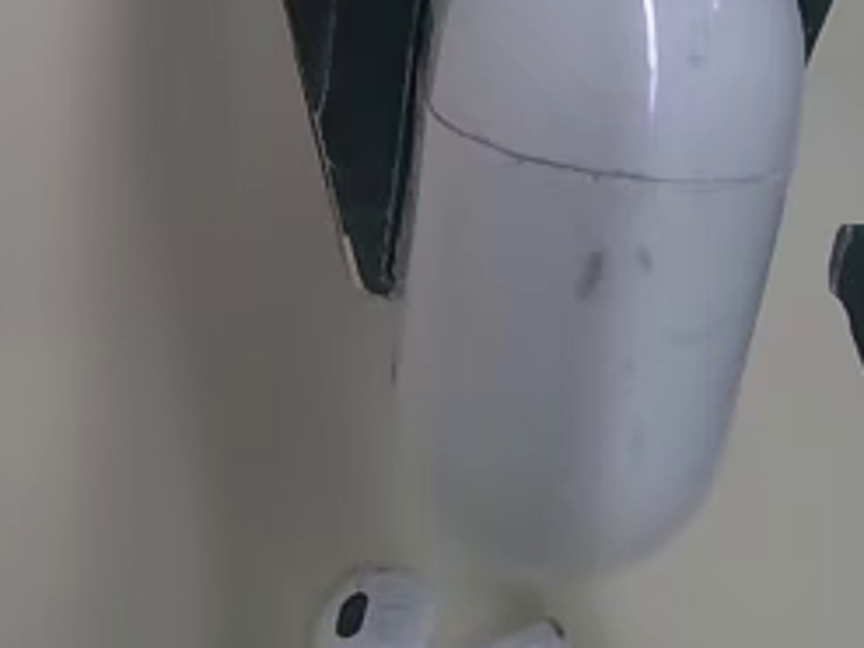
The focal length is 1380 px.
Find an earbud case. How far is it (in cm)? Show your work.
Position in the image: (603, 225)
Opposite edges: (412, 186), (776, 228)
Size in pixels = sqrt((776 - 412)**2 + (228 - 186)**2) = 366 px
Actual size ~ 2.3 cm
Depth = focal length * actual size / size in pixels = 1380 * 2.3 / 366 = 8.7 cm
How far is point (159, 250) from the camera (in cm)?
21.3
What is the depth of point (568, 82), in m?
0.08
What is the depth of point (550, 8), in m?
0.08
